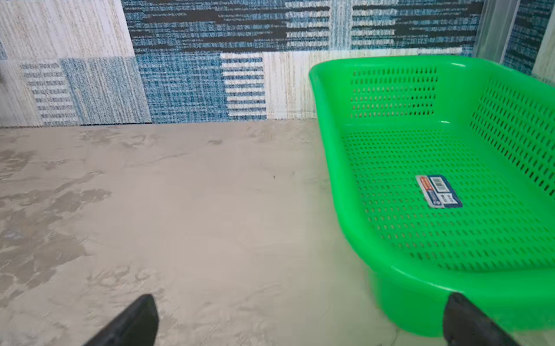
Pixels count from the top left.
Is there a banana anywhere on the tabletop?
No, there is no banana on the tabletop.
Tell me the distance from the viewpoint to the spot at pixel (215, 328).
Approximately 0.228m
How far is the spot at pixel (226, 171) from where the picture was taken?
Approximately 0.388m
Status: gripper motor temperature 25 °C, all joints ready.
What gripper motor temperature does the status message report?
The gripper motor temperature is 25 °C.
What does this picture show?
A green plastic basket with a small label-like item in it sits on a mottled beige surface, with a blue, white and dark patterned fabric-like backdrop behind it.
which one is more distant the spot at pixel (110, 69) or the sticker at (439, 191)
The spot at pixel (110, 69)
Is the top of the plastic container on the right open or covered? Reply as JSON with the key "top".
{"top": "open"}
